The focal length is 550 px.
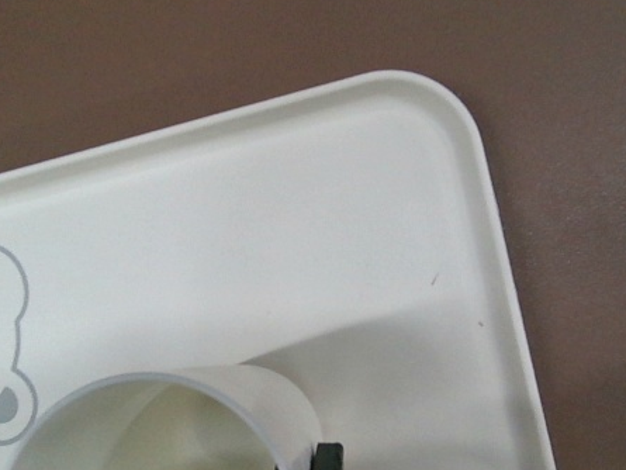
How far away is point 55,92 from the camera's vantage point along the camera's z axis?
232 millimetres

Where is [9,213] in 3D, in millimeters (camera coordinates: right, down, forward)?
(-123, -8, 229)

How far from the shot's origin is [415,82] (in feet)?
0.630

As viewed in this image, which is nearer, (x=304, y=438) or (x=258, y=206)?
(x=304, y=438)

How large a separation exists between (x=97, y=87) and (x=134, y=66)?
0.057 ft

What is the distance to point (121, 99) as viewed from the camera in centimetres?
22.6

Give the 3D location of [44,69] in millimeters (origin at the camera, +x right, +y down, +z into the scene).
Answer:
(-110, -67, 234)

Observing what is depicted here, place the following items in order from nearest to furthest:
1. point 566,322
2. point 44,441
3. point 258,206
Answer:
point 44,441
point 566,322
point 258,206

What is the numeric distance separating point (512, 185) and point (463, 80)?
0.043 meters

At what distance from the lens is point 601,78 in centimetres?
19.1

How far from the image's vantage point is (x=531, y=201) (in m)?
0.192

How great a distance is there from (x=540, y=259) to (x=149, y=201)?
14.9 centimetres

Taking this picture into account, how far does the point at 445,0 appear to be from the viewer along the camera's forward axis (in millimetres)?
205

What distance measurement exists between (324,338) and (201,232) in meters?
0.062

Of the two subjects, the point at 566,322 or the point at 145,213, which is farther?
the point at 145,213

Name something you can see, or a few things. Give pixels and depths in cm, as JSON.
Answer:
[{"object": "tray", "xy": [315, 230], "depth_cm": 20.3}]

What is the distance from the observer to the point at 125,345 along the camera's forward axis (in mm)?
214

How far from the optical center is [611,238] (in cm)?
18.5
